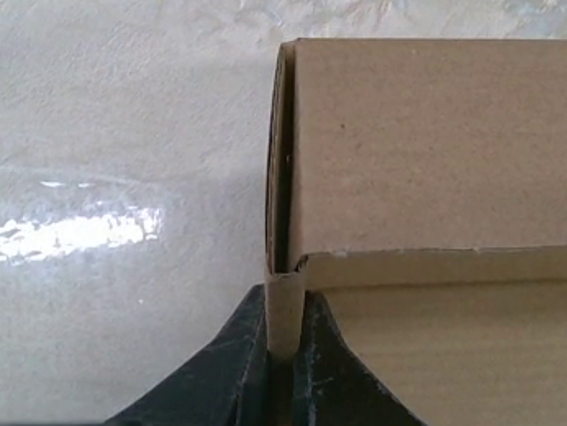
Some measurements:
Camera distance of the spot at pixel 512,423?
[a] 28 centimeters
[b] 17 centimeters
b

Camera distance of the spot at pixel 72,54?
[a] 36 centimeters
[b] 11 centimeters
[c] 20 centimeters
c

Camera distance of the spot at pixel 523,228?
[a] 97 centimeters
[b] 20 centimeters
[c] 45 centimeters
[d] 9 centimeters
d

